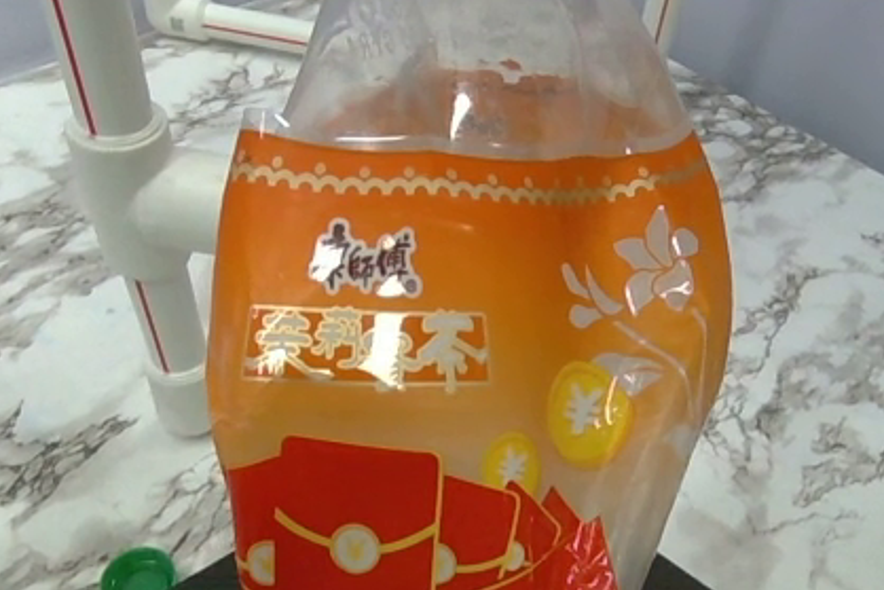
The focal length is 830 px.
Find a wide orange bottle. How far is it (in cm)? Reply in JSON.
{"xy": [470, 337], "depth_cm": 7.5}
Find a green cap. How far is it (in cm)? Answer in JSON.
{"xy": [140, 574], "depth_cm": 35.4}
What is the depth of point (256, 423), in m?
0.072
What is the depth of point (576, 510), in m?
0.077
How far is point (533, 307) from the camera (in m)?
0.078
